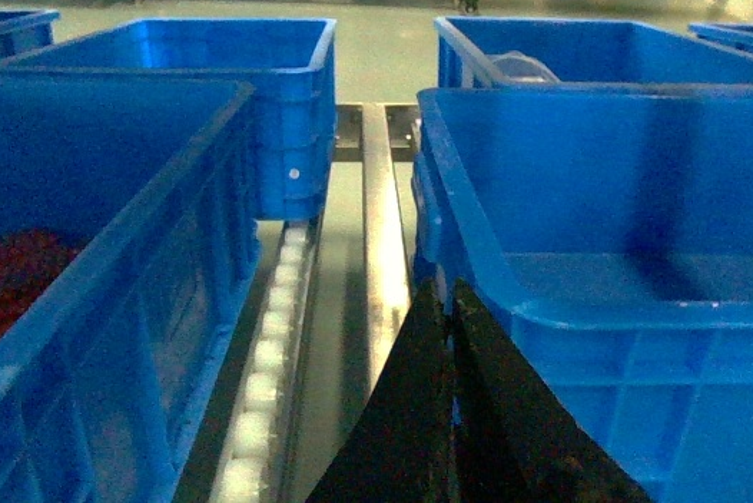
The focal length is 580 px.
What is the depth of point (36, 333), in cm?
18.2
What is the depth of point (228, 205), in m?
0.44
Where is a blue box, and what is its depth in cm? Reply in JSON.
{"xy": [79, 290], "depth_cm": 20.7}
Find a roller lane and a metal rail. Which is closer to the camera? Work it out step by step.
Roller lane: at (271, 376), depth ≈ 40.7 cm
Metal rail: at (381, 231), depth ≈ 59.5 cm
Compare the depths: 40.7 < 59.5
Answer: roller lane
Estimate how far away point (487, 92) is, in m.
0.49
